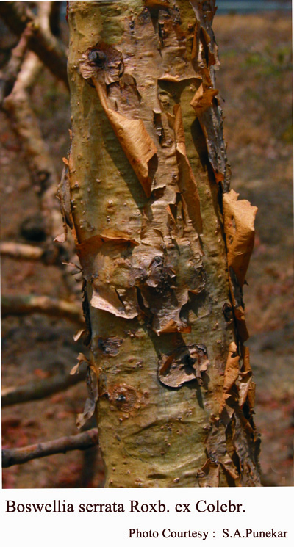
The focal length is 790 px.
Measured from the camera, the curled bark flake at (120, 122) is 77.5 centimetres away.
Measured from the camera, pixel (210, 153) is 80.4 centimetres away.
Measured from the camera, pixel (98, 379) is 82.5 centimetres away.
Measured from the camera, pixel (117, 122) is 77.6 centimetres away.
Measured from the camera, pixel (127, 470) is 81.3 centimetres away.
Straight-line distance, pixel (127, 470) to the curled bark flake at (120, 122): 35.3 centimetres.
